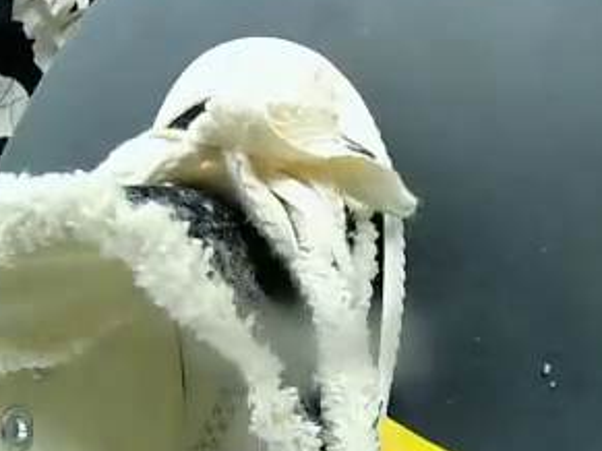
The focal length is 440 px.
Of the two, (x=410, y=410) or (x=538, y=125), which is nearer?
(x=410, y=410)

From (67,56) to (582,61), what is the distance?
32.7 cm

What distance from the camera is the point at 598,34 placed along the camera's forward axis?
0.677 feet

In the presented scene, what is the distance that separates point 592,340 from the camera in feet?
0.47

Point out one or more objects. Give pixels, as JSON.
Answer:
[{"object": "shoe", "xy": [147, 334]}]

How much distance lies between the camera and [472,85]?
0.651ft

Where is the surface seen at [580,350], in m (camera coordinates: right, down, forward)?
(0.111, 0.049, 0.144)

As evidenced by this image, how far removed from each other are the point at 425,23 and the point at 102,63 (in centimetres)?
19.6

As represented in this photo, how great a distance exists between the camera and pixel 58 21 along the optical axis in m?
1.45

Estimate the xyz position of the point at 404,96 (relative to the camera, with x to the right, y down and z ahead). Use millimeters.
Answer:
(48, -63, 200)

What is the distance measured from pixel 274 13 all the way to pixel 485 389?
0.740 ft

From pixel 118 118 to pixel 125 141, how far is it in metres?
0.02

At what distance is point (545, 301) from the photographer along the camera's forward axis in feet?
0.51

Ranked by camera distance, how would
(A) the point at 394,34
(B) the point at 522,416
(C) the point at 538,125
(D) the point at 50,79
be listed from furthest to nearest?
(D) the point at 50,79 → (A) the point at 394,34 → (C) the point at 538,125 → (B) the point at 522,416

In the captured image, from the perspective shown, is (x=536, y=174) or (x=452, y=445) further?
(x=536, y=174)

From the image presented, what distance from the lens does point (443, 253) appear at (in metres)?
0.17

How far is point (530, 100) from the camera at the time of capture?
0.19m

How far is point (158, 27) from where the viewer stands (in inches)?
9.82
